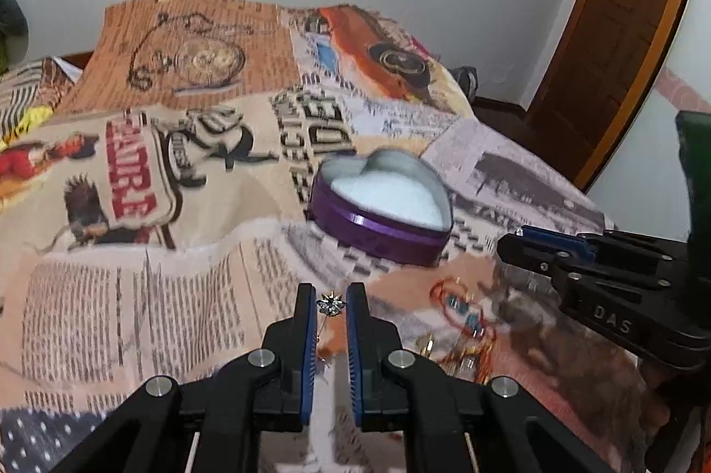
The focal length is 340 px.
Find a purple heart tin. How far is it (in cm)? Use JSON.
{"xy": [375, 234], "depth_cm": 20.6}
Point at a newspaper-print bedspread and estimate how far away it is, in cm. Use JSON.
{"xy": [134, 238], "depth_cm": 19.6}
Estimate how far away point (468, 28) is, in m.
1.518
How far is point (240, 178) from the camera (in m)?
0.246
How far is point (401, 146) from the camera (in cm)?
32.9
